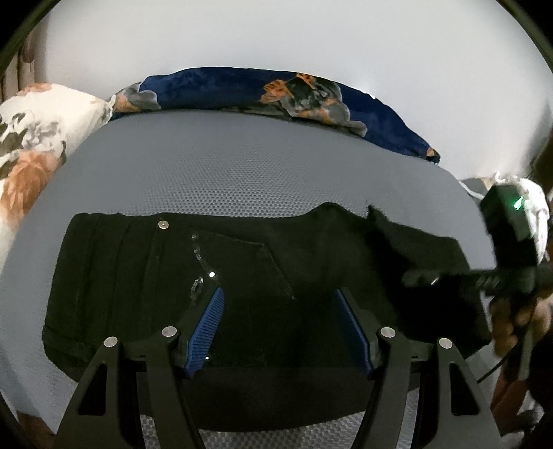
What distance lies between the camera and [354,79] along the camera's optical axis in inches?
18.14

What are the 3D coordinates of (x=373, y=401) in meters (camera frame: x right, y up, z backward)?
(0.029, -0.050, -0.044)

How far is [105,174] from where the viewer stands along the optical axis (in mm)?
248

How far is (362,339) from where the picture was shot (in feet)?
0.23

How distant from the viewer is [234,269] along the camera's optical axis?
6.84 inches

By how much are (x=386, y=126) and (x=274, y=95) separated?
1.038 feet

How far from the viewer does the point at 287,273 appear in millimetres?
187

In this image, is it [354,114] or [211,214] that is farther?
[354,114]

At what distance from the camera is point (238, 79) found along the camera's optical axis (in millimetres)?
389

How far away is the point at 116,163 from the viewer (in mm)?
267

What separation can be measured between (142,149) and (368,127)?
52.5cm

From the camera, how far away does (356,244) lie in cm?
23.1

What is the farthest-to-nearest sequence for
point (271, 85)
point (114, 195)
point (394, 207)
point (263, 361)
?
point (271, 85), point (394, 207), point (114, 195), point (263, 361)

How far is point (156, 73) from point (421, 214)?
738 mm

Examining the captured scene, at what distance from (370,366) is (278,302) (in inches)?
4.41

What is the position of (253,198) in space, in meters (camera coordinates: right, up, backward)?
(-0.030, 0.043, -0.269)
